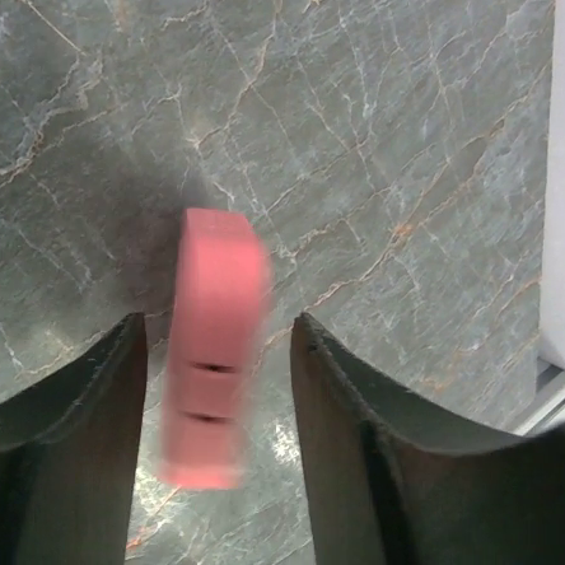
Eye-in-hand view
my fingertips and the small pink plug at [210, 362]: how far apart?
0.015m in a straight line.
